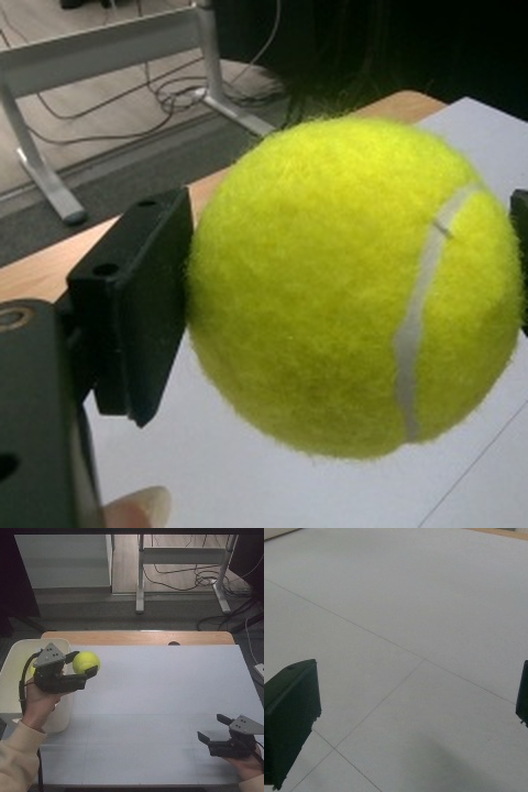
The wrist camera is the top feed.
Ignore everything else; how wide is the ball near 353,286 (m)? 0.068m.
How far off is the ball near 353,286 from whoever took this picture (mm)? 82mm.
